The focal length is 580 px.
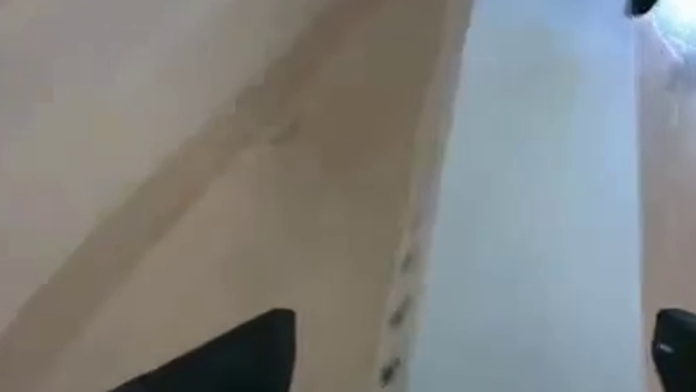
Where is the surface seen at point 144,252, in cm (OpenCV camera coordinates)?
(-5.5, 1.6, 16.2)

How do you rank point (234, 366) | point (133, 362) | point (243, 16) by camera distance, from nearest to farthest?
point (234, 366) < point (133, 362) < point (243, 16)

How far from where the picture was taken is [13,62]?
186 millimetres

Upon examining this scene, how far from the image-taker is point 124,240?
0.534 feet

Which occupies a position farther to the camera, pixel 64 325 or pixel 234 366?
pixel 64 325

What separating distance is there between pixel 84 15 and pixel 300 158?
0.279ft

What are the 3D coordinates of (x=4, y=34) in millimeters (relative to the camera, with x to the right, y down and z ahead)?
(-104, -49, 190)

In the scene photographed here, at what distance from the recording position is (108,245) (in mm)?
161

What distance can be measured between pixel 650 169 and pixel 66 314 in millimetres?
198

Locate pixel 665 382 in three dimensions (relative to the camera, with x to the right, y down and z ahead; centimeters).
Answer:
(5.6, 3.3, 9.3)

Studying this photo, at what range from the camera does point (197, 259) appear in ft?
0.53

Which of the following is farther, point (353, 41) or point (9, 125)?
point (353, 41)

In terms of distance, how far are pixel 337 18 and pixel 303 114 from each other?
0.151ft

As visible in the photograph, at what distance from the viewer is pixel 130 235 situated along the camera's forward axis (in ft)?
0.54

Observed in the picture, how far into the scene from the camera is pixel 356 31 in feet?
0.71

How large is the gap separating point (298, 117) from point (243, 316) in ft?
0.23

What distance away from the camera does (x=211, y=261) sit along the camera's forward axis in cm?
16.3

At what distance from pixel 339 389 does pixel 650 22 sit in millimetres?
215

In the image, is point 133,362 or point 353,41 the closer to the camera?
point 133,362

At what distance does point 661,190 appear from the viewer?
0.20m

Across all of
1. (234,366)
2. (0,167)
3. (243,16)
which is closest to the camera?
(234,366)

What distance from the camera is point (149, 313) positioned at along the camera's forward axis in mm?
154

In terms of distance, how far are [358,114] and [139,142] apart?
6.9 centimetres
